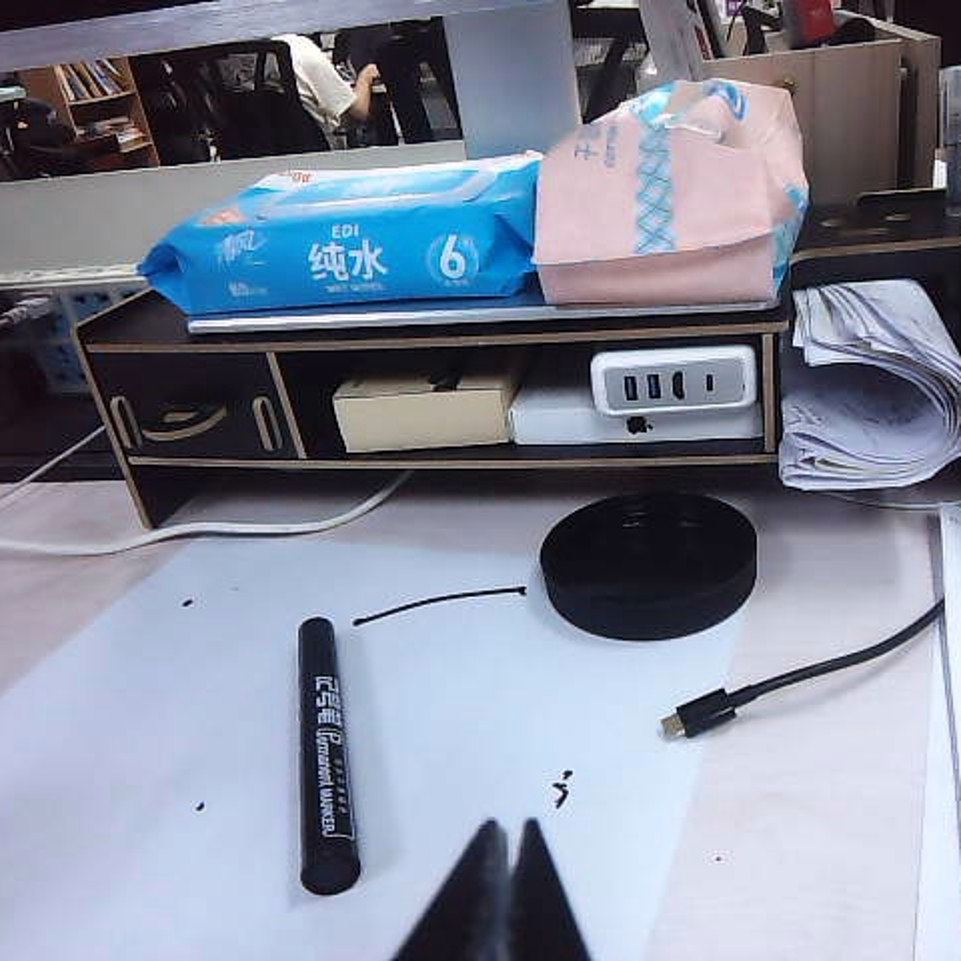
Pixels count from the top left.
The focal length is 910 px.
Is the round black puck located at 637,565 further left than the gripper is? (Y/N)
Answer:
N
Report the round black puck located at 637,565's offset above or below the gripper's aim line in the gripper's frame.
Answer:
17.0 cm down
